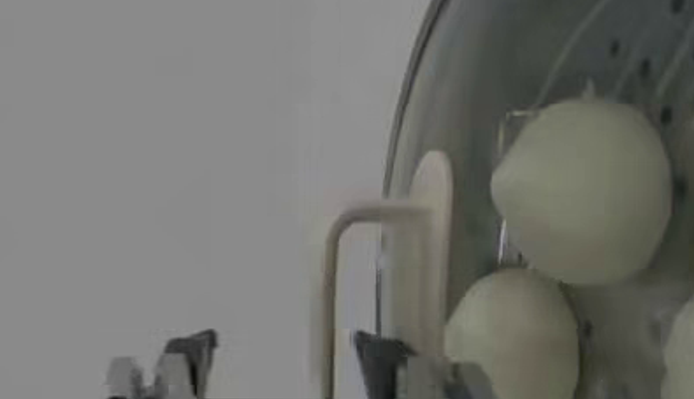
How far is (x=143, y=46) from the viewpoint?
1.681 feet

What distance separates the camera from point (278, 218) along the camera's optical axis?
527mm

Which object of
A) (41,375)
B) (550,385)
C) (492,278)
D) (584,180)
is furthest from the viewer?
(41,375)

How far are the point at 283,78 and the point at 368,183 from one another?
122 mm

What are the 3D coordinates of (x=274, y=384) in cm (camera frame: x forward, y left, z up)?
(51.5, 6.5, -16.6)

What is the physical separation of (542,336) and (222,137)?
1.103 ft

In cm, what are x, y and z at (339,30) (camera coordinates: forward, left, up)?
(53.6, 0.8, 15.4)

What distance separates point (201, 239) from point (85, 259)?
0.350 feet

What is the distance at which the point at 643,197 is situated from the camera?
0.238 metres

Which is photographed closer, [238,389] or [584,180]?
[584,180]

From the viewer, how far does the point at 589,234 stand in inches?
9.54

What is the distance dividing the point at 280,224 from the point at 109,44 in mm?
226

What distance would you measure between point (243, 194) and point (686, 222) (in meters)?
0.357

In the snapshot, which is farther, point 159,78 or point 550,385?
point 159,78

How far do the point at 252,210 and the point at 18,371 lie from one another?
254 millimetres

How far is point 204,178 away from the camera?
0.521 m

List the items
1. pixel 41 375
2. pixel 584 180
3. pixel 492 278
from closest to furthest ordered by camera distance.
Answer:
pixel 584 180, pixel 492 278, pixel 41 375

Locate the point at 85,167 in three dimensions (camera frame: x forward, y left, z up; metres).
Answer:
(0.505, 0.240, 0.029)

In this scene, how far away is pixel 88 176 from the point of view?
505 mm

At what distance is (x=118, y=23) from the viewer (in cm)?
50.8

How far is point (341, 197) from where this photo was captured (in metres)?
0.532

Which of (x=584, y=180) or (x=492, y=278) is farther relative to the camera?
(x=492, y=278)

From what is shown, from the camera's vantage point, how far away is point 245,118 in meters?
0.524
